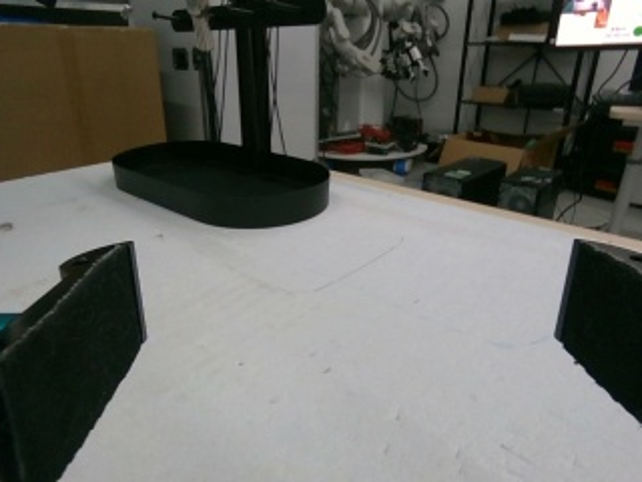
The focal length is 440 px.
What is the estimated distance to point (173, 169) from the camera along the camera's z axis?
574 millimetres

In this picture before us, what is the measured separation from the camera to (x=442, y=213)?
0.43 meters

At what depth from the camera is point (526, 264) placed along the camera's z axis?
33.3 cm

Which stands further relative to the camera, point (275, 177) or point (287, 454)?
point (275, 177)

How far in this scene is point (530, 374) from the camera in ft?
0.72

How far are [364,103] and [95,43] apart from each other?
1871 mm

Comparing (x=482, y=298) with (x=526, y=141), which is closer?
(x=482, y=298)

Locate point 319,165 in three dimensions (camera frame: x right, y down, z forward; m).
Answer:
(-0.002, -0.083, 0.479)

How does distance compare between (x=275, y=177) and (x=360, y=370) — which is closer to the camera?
(x=360, y=370)

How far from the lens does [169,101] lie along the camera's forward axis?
7.762 feet

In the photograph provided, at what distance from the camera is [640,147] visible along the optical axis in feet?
4.75

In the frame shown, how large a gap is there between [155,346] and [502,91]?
9.650 ft

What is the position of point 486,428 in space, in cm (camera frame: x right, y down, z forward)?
(7.1, 8.1, 19.0)

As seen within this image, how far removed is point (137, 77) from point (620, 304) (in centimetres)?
215.7

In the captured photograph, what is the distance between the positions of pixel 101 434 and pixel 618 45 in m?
1.69

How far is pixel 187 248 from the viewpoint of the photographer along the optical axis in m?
0.35

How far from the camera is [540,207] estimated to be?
163.0 centimetres

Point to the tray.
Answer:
(229, 189)
